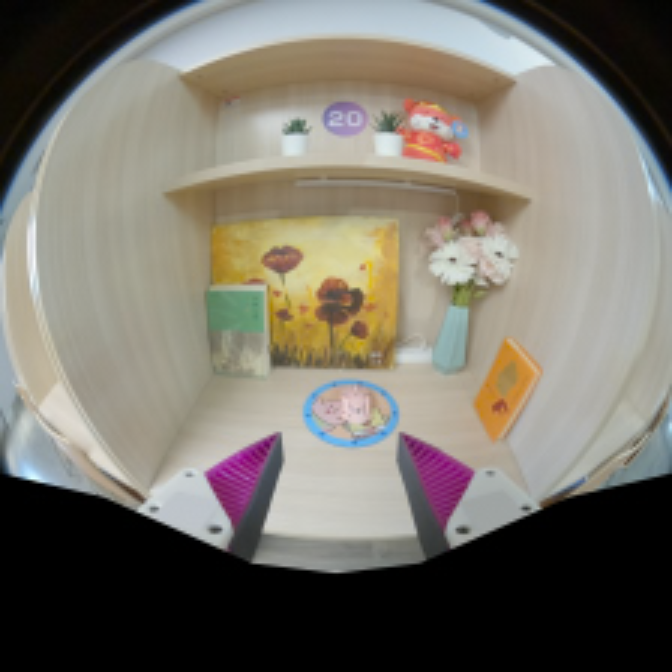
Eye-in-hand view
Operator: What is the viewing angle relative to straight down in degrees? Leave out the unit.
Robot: 61
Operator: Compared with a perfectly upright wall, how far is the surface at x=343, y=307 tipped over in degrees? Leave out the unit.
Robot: 12
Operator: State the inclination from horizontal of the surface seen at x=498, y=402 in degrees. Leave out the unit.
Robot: 84
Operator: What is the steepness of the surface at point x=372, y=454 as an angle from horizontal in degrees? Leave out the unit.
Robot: 0
